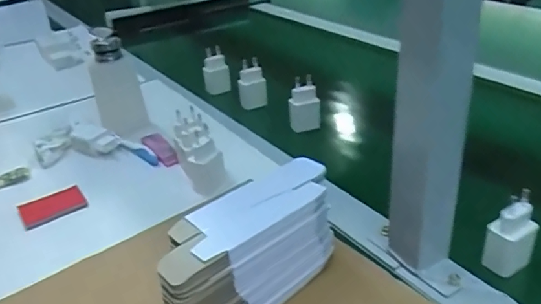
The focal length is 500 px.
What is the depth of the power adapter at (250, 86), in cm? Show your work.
Edges: (252, 57), (258, 108)
True size ≈ 8.3 cm
Apparent size = sqrt((258 - 252)^2 + (108 - 57)^2) = 51 px
Distance from the camera = focal length * true size / apparent size = 500 * 8.3 / 51 = 81.4 cm
